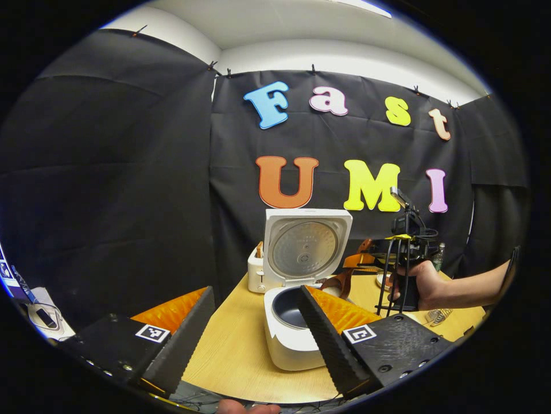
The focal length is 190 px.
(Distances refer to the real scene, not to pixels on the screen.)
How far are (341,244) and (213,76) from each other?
121.2cm

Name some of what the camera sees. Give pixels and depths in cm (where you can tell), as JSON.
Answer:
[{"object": "white holder", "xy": [256, 270], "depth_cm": 63.6}, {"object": "brown wooden spoon", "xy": [338, 282]}, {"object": "dark inner pot", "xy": [289, 311], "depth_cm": 46.1}, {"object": "white rice cooker", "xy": [293, 345], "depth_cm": 22.8}]

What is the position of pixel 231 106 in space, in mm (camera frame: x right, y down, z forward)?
(-246, -662, 887)

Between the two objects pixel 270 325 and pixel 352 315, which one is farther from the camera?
pixel 270 325

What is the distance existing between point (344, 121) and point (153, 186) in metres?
1.005

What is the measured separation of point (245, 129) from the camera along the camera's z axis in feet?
2.972

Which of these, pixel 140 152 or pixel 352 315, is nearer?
pixel 352 315

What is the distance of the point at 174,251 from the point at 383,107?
1427mm

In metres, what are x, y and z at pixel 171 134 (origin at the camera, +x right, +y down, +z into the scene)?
(-0.460, -0.371, 0.666)

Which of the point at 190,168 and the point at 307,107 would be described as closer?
the point at 190,168

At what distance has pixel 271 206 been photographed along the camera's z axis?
931 mm

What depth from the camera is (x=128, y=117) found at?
0.457m

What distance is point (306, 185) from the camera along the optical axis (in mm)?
916

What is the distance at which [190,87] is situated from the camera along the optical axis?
0.689 m

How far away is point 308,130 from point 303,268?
2.520ft

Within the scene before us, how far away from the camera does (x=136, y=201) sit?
56.0cm

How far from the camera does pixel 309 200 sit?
920 mm

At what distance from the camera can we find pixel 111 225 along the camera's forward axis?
0.467m
